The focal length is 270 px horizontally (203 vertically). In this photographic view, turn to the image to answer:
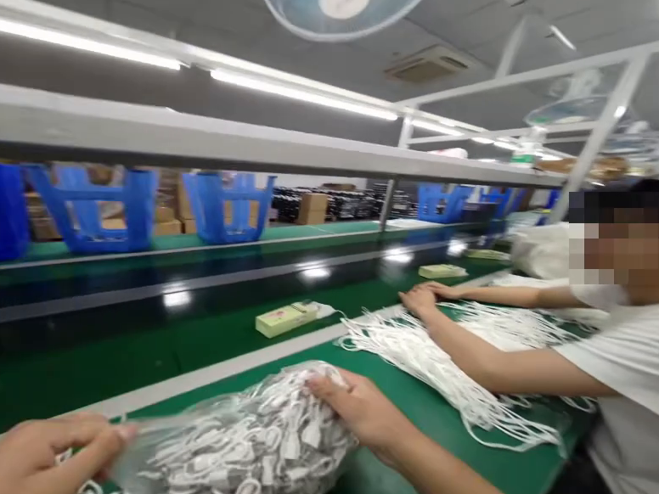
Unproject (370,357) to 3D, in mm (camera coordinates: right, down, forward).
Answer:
(77, 288, 541)

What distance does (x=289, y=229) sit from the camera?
155.6 centimetres

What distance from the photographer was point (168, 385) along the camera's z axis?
382 millimetres

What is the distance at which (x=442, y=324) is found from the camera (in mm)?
624

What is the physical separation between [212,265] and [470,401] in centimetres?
122.7

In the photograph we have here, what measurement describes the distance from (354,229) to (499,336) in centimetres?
125.6

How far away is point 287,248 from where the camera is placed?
1.503m

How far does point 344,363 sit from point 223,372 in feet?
0.748

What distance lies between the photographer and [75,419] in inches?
6.62

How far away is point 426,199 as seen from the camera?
2909 mm

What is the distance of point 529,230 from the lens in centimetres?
110.2

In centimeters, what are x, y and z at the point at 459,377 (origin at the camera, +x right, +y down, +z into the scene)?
(21.1, 28.8, 48.6)

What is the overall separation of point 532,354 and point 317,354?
1.131 ft

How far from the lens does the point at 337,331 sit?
0.616 m

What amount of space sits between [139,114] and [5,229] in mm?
1102

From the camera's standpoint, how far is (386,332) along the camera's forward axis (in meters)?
0.619

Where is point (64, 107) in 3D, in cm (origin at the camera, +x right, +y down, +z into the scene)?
(-24.9, -17.5, 21.2)
